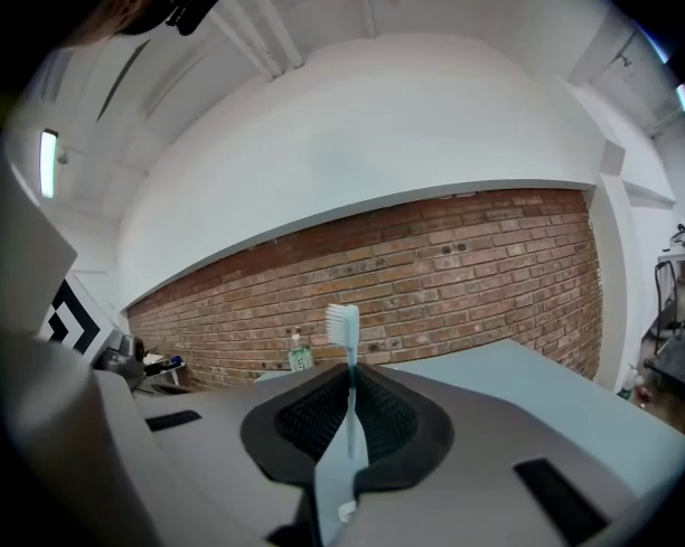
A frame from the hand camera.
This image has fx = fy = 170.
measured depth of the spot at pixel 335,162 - 25.7 inches
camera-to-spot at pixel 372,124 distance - 24.6 inches
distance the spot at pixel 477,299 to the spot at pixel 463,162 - 22.9 inches
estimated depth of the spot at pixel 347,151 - 25.3 inches
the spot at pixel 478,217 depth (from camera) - 24.6 inches
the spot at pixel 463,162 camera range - 20.6 inches
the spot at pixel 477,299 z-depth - 24.1 inches
